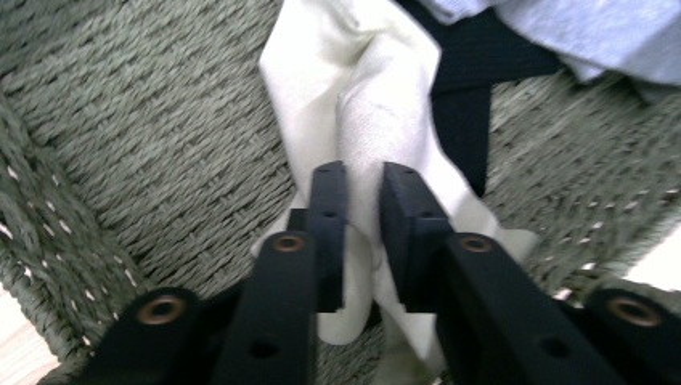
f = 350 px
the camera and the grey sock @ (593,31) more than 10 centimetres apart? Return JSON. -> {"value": true}
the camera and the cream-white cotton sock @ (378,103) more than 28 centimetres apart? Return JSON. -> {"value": false}
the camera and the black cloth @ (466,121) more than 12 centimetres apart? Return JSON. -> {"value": true}
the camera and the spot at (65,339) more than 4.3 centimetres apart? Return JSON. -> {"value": true}
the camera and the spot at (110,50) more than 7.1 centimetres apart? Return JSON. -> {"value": true}
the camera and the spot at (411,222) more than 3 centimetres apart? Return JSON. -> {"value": true}
